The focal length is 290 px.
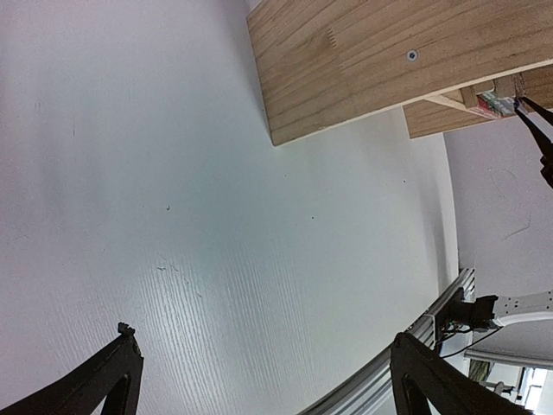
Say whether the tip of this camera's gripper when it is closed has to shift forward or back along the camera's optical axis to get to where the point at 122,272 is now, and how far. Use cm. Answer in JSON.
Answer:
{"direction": "forward", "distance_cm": 16.4}

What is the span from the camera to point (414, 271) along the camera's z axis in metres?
0.564

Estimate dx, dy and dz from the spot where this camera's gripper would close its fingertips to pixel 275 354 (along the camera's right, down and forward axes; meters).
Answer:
(0.009, 0.145, 0.256)

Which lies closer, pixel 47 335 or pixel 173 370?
pixel 47 335

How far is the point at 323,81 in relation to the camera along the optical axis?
0.941 ft

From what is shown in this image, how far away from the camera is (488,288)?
0.710 metres

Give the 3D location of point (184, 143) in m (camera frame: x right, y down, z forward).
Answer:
(-0.091, -0.063, 0.306)

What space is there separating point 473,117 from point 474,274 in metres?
0.540

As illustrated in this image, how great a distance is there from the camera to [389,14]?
0.674ft

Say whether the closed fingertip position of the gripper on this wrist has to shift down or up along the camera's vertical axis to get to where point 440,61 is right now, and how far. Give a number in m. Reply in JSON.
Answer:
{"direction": "up", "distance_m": 0.162}

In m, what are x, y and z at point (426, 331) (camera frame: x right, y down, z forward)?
(0.368, 0.301, 0.575)

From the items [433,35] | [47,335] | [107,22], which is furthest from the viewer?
[107,22]

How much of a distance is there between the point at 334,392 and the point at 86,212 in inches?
17.52

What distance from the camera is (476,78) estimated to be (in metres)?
0.165

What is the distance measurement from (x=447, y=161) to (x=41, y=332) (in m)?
0.913

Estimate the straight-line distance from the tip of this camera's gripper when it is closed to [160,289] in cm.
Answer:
21.8

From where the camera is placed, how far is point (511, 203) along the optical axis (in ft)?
2.065

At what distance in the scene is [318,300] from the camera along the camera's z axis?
398 mm

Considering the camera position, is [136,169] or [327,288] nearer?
[136,169]

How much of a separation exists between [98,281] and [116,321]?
4.4 centimetres

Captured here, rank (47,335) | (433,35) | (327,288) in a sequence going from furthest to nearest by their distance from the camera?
(327,288)
(47,335)
(433,35)

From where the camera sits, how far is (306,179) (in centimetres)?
40.2

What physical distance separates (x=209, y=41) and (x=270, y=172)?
0.612ft

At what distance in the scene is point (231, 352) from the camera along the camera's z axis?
0.314 m

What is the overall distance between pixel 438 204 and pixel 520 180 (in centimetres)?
27.4

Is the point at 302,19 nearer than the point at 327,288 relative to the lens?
Yes

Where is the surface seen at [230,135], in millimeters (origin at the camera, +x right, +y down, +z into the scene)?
(-45, -79, 339)
